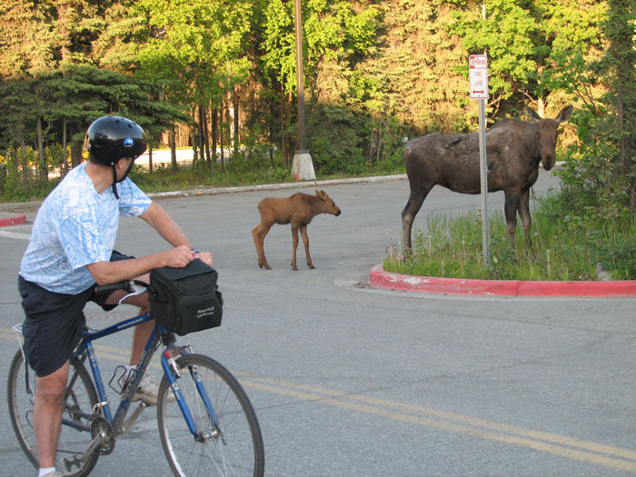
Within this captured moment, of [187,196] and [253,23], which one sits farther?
[253,23]

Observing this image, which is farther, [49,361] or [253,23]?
[253,23]

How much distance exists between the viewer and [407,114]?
3691 centimetres

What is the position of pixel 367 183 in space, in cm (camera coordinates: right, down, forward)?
(171, -188, 2900)

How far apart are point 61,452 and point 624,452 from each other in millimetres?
3248

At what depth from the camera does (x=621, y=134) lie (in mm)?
11195

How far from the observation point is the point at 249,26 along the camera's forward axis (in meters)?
29.7

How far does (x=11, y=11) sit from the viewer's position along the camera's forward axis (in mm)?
25891

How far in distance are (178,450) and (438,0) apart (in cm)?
3651

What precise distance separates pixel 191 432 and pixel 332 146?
2885 cm

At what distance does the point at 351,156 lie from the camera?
110ft

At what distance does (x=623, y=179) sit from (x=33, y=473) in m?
8.90

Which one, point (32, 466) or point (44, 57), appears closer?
point (32, 466)

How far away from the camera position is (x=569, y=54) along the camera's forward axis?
39.0 feet

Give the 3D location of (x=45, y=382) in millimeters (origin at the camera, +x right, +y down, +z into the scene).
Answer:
(-1402, 744, 4336)

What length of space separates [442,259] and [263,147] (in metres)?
22.2

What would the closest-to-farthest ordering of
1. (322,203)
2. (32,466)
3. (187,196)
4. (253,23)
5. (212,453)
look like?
1. (212,453)
2. (32,466)
3. (322,203)
4. (187,196)
5. (253,23)

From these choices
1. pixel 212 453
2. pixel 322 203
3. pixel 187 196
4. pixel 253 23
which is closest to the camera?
pixel 212 453

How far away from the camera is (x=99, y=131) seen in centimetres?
418

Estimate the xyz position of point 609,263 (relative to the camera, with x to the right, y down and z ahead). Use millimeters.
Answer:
(3451, 302, 9977)

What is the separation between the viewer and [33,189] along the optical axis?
2508cm

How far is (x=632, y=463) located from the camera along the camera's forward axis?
474cm

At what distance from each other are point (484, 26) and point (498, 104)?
157 inches
